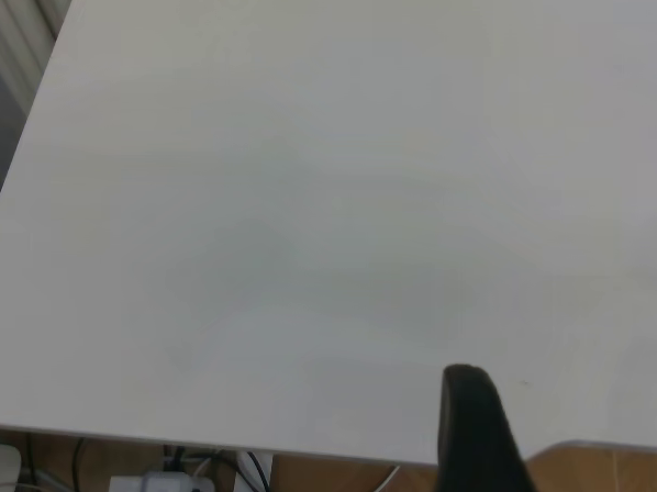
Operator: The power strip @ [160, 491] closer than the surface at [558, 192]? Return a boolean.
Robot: false
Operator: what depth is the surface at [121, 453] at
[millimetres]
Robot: 1509
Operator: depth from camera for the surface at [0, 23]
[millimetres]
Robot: 718
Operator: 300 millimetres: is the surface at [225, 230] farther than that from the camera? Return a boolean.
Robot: true
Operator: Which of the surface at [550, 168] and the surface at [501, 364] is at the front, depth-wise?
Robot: surface at [501, 364]
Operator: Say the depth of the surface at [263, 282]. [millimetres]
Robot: 513
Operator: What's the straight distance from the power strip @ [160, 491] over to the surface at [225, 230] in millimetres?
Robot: 975
